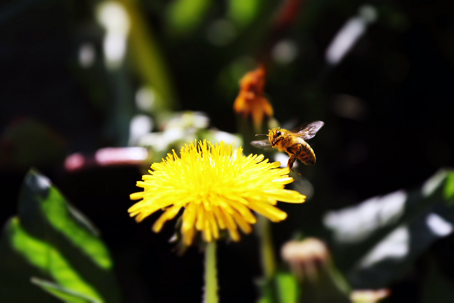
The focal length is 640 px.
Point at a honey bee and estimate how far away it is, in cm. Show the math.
Pixel: (291, 142)
Endpoints: (250, 143), (314, 135)
Span in the image = √((314 − 250)² + (143 − 135)²) = 64 px
True span ≈ 1.5 cm
Distance = focal length × true span ÷ span in the image = 640 × 1.5 ÷ 64 = 15.0 cm
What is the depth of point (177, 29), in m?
0.25
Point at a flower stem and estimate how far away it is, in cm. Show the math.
Pixel: (266, 247)
Endpoints: (262, 215), (270, 277)
Span in the image = √((270 − 262)² + (277 − 215)²) = 63 px
True span ≈ 1.8 cm
Distance = focal length × true span ÷ span in the image = 640 × 1.8 ÷ 63 = 18.3 cm
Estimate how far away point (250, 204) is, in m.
0.13
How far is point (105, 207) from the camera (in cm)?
20.7
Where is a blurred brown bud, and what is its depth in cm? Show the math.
Pixel: (253, 97)
Endpoints: (252, 70), (256, 128)
Span in the image = √((256 − 252)² + (128 − 70)²) = 58 px
True span ≈ 1.5 cm
Distance = focal length × true span ÷ span in the image = 640 × 1.5 ÷ 58 = 16.6 cm
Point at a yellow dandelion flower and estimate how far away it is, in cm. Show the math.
Pixel: (213, 190)
Endpoints: (131, 194), (304, 195)
Span in the image = √((304 − 131)² + (195 − 194)²) = 173 px
True span ≈ 3.5 cm
Distance = focal length × true span ÷ span in the image = 640 × 3.5 ÷ 173 = 12.9 cm
